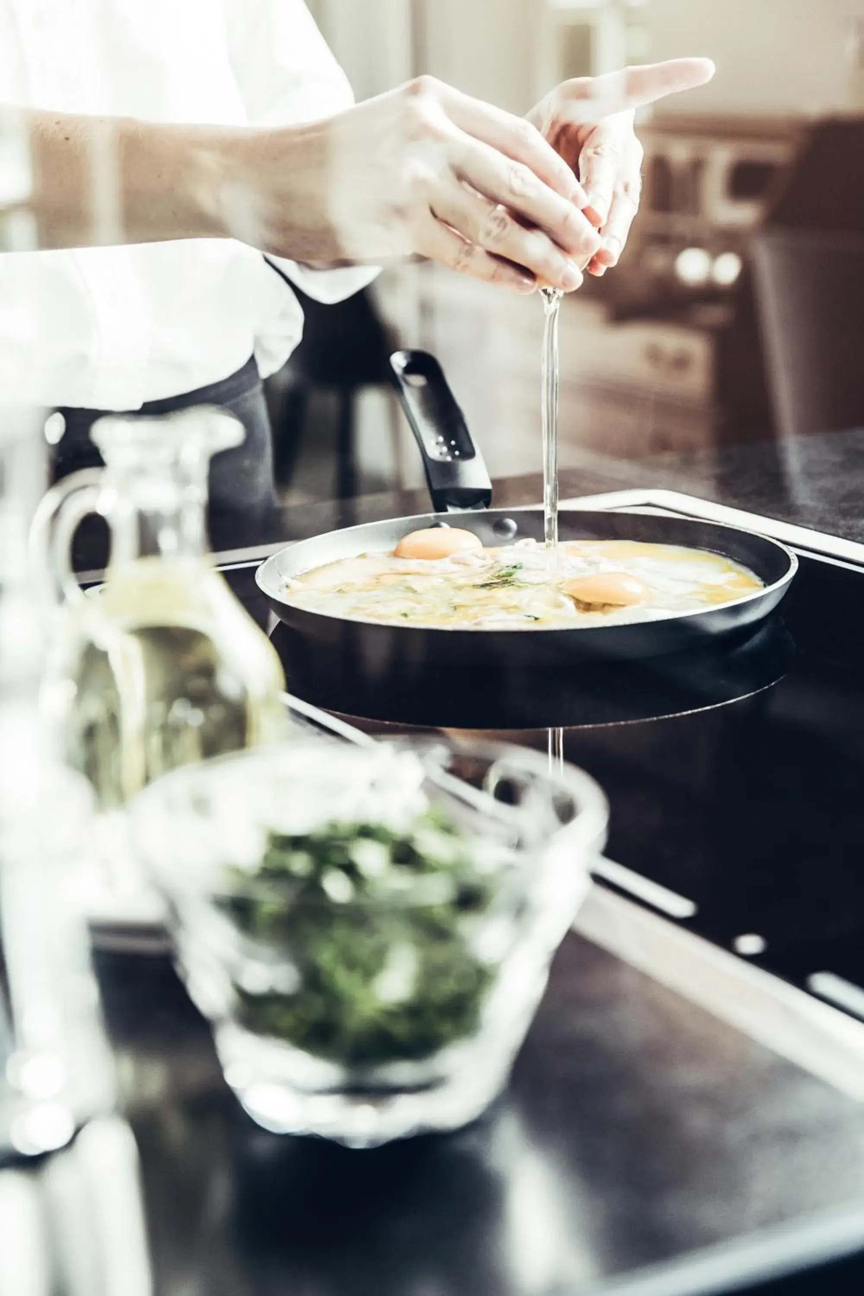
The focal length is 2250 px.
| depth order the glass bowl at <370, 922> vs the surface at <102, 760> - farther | the surface at <102, 760> |
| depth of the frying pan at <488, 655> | 94 cm |
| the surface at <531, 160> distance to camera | 102 cm |
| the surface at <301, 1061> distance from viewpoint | 68 cm |
